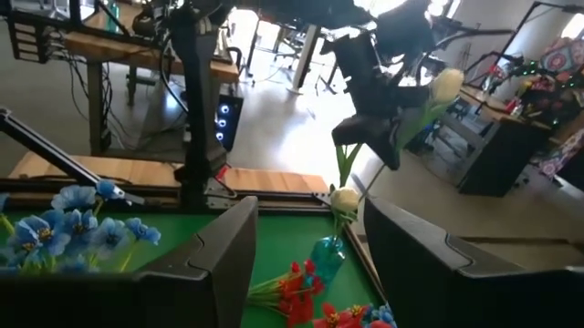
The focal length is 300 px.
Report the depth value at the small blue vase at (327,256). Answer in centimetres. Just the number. 56.7
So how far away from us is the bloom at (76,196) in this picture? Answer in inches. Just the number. 10.6
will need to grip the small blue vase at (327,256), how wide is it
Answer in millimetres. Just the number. 64
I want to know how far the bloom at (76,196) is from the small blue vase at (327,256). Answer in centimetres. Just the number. 42.7
